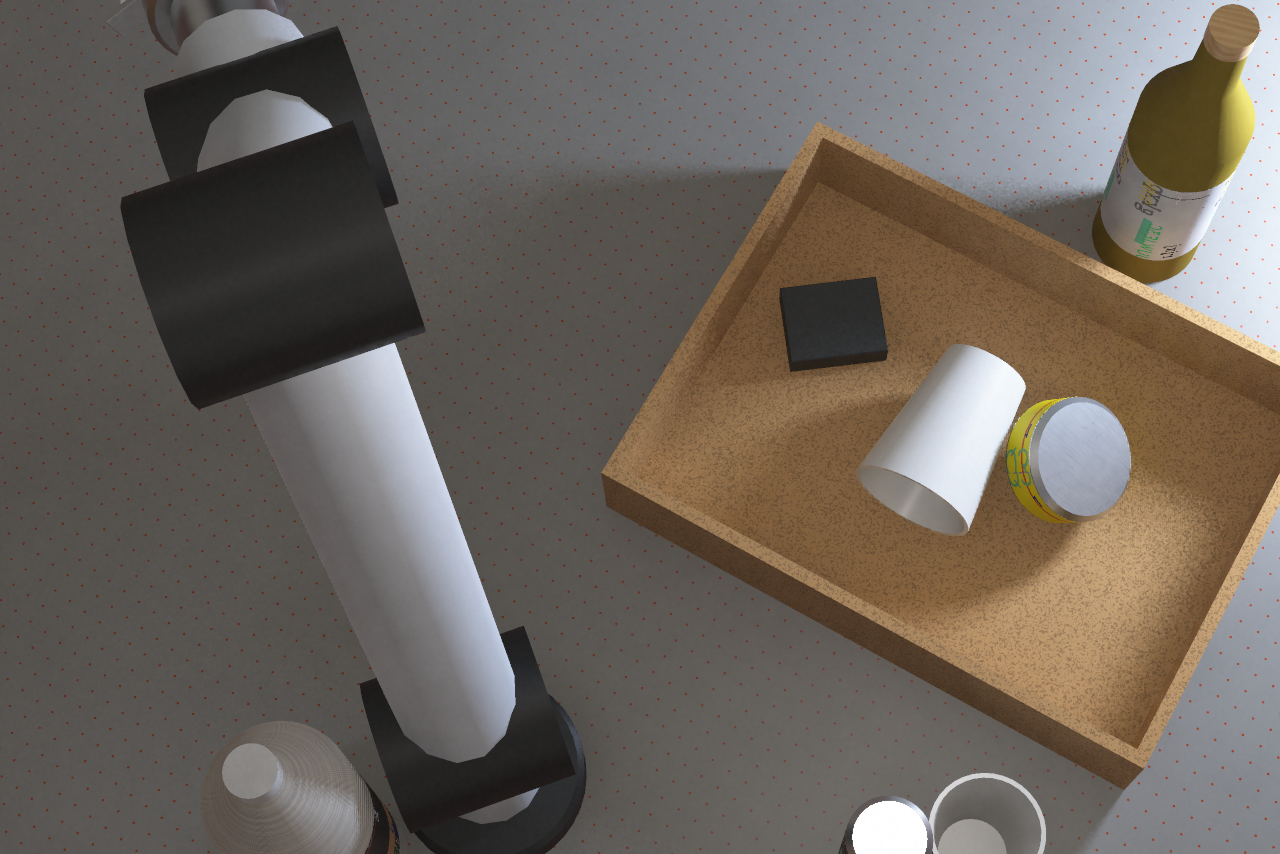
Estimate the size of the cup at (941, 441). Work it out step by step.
Physical span ~ 13.0 cm
Opposite edges: (904, 517), (986, 351)
Span in pixels = sqrt((986 - 904)**2 + (517 - 351)**2) = 185 px
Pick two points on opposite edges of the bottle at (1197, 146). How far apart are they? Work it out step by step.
Physical span ~ 7.5 cm
Opposite edges: (1133, 116), (1237, 166)
Span in pixels = sqrt((1237 - 1133)**2 + (166 - 116)**2) = 115 px
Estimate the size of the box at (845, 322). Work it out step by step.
Physical span ~ 7.0 cm
Opposite edges: (784, 330), (882, 318)
Span in pixels = sqrt((882 - 784)**2 + (330 - 318)**2) = 99 px
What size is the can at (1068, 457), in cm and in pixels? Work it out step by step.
Physical span ~ 8.3 cm
Opposite edges: (1068, 398), (1068, 522)
Span in pixels = 522 - 398 = 124 px
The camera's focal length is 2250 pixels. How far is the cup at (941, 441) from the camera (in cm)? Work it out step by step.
Depth = focal length * physical span / span in pixels = 2250 * 13.0 / 185 = 158.1 cm
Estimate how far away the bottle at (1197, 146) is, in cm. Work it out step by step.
Depth = focal length * physical span / span in pixels = 2250 * 7.5 / 115 = 146.7 cm
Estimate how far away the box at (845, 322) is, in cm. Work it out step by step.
Depth = focal length * physical span / span in pixels = 2250 * 7.0 / 99 = 159.1 cm
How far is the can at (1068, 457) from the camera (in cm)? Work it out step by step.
Depth = focal length * physical span / span in pixels = 2250 * 8.3 / 124 = 150.6 cm
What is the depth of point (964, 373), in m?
1.514
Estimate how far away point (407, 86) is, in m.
1.688
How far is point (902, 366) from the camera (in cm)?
159.7
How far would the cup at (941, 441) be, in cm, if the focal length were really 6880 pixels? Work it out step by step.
Depth = focal length * physical span / span in pixels = 6880 * 13.0 / 185 = 483.5 cm
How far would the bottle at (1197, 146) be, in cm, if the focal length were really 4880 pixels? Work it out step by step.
Depth = focal length * physical span / span in pixels = 4880 * 7.5 / 115 = 318.3 cm
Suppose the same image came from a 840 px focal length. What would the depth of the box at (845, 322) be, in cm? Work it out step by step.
Depth = focal length * physical span / span in pixels = 840 * 7.0 / 99 = 59.4 cm
